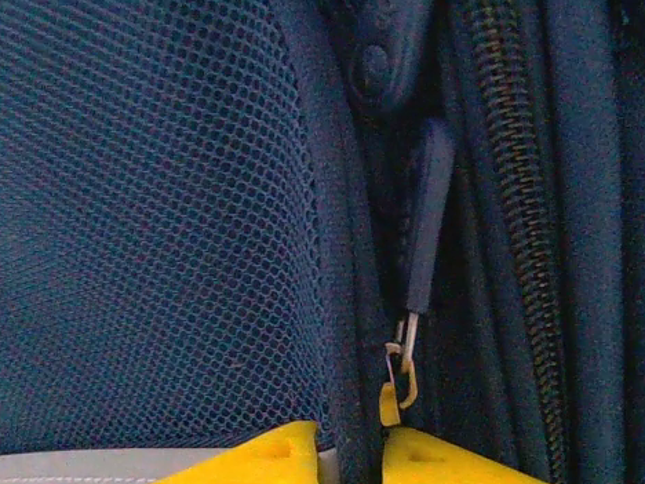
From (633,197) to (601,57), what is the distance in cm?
2.2

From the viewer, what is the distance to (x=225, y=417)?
9.8 centimetres

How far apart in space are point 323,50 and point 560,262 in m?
0.046

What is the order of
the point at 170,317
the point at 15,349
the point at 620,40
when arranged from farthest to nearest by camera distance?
the point at 15,349
the point at 170,317
the point at 620,40

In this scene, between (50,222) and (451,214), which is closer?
(451,214)

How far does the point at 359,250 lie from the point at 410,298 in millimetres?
11

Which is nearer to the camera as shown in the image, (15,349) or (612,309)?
(612,309)

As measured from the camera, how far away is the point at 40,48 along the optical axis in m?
0.098

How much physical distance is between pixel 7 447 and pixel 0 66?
0.311ft

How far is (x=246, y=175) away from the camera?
86 mm

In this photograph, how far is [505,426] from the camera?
3.34 inches

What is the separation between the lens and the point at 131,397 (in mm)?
110

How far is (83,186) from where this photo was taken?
0.101m

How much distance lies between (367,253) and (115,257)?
5.1 centimetres

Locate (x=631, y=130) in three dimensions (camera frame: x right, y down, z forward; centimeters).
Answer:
(4.5, -1.6, 7.7)

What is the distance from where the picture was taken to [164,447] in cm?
11.0

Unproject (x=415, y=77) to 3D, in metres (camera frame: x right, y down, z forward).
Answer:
(0.013, -0.023, 0.075)

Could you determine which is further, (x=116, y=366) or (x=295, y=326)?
(x=116, y=366)

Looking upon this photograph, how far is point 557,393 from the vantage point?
0.272 feet

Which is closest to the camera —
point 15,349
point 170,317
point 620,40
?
point 620,40

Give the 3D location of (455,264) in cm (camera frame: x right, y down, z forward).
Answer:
(2.1, 0.3, 8.3)

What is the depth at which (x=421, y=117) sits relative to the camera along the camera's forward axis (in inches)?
3.12
